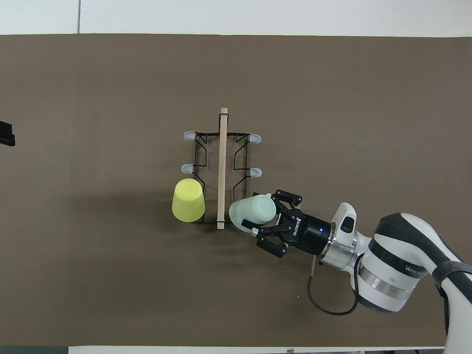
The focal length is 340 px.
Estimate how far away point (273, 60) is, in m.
0.892
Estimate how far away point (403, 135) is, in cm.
87.6
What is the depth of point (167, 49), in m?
0.893
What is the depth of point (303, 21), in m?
0.910
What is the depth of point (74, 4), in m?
0.912
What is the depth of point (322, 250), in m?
0.682
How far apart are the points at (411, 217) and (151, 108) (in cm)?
64.0
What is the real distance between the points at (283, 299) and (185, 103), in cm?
55.0
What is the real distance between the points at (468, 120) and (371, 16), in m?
0.372
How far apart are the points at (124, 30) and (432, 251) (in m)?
0.868
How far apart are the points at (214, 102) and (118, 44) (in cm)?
29.8
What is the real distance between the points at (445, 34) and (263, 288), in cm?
83.4
